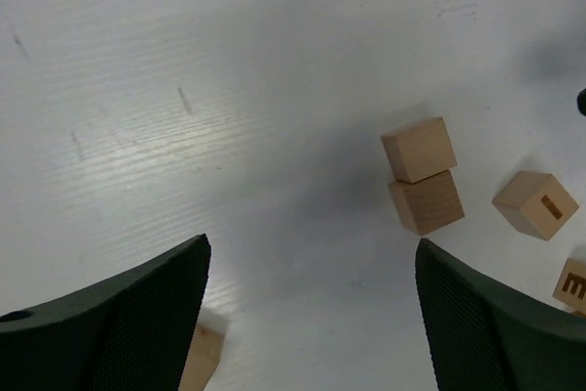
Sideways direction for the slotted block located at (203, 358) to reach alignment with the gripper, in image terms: right.
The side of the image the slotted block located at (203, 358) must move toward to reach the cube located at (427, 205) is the right.
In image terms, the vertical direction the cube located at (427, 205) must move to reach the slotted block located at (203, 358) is down.
